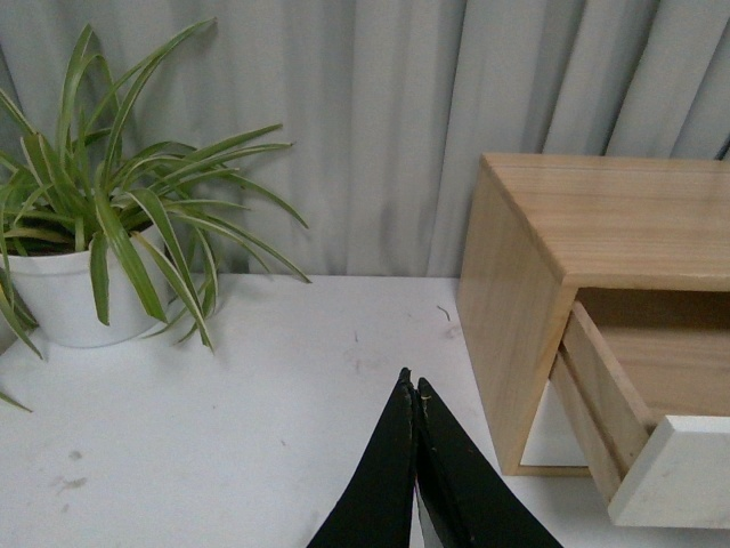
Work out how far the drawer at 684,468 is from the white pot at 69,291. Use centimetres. Around 52.1 centimetres.
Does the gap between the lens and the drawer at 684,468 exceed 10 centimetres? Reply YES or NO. YES.
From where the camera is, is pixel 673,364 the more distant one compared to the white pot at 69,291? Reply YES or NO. NO.
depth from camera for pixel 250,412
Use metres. Around 0.454 metres.
